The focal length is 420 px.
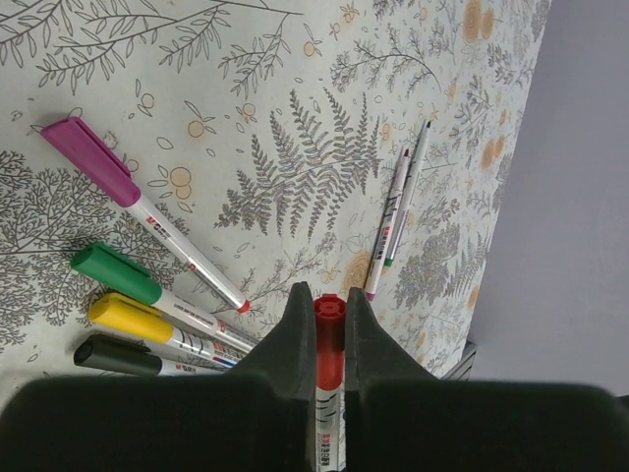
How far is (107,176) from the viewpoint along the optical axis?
0.17 meters

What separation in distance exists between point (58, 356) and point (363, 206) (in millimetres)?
226

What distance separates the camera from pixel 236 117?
223 millimetres

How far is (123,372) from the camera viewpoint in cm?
20.4

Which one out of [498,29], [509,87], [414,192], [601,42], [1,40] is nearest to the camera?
[1,40]

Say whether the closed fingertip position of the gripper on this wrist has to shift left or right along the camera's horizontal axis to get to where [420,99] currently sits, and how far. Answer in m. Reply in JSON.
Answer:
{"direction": "right", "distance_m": 0.084}

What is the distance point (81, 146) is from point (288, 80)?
0.12m

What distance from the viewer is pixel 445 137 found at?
41.9 cm

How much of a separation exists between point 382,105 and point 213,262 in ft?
0.58

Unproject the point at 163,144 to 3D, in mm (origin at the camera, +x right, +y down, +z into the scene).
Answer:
(-68, -42, 197)

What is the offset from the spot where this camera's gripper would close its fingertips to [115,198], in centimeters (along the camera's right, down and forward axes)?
(-8.9, -3.6, 3.0)

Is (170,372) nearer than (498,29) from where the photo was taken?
Yes

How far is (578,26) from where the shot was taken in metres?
0.57

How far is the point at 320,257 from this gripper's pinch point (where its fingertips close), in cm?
16.5

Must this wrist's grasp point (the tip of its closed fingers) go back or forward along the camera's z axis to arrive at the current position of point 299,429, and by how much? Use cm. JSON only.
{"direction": "back", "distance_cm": 9.9}

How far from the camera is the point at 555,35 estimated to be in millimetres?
590

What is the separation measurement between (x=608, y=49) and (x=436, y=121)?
1.185ft

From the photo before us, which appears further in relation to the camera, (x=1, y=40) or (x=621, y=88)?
(x=621, y=88)

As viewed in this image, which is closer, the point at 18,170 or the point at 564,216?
the point at 18,170

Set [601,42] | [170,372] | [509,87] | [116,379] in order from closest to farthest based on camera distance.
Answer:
[116,379]
[170,372]
[509,87]
[601,42]

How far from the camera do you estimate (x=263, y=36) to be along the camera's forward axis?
221 mm

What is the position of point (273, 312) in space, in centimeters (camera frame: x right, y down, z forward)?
(-2.7, 5.2, 29.1)

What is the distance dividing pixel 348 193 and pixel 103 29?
0.627ft

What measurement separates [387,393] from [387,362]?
1.89 inches

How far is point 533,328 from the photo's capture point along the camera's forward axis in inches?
26.54

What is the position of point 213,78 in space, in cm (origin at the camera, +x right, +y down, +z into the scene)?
(-4.8, -7.5, 20.6)

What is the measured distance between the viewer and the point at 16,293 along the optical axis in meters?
0.17
